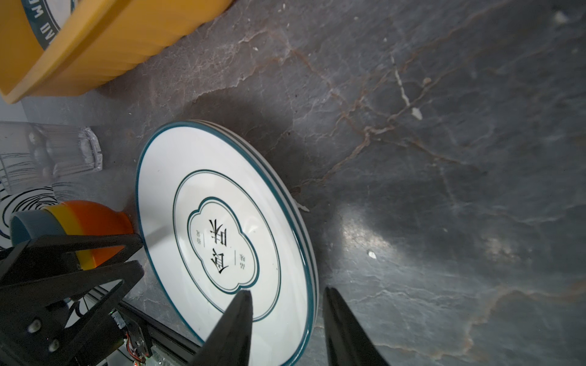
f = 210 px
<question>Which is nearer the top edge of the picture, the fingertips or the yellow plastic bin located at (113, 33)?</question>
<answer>The yellow plastic bin located at (113, 33)</answer>
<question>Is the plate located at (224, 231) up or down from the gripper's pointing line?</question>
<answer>Down</answer>
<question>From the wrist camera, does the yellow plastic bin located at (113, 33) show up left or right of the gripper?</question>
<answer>Left</answer>
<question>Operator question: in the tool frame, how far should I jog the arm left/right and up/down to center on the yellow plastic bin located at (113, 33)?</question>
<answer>Left 9.8 centimeters and up 10.6 centimeters</answer>
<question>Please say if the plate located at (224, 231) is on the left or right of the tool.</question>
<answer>Left</answer>
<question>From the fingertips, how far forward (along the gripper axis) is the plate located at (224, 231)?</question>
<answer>About 7.5 centimeters</answer>
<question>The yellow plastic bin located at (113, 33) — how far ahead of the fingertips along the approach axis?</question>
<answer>About 8.2 centimeters</answer>
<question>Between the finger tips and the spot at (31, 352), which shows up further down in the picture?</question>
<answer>The spot at (31, 352)</answer>
